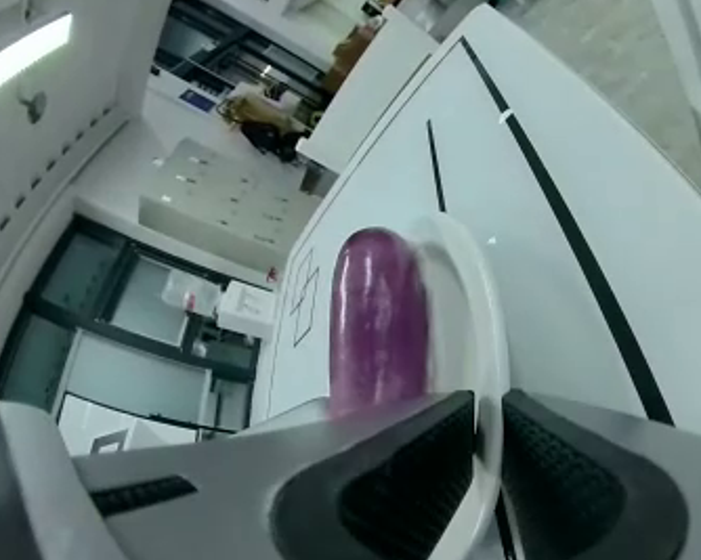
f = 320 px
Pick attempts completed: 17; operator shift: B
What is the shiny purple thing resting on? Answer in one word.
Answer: Plate
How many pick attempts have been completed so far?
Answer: 17 pick attempts
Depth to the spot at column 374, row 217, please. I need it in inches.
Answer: Approx. 12.9 inches.
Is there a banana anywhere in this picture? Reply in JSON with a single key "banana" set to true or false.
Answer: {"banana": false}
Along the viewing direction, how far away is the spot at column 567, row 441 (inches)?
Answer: Approx. 2.4 inches.
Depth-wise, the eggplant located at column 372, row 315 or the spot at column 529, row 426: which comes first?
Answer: The spot at column 529, row 426.
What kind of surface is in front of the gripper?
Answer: A white tabletop with black lines
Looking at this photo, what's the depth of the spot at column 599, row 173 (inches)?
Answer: Approx. 4.0 inches.
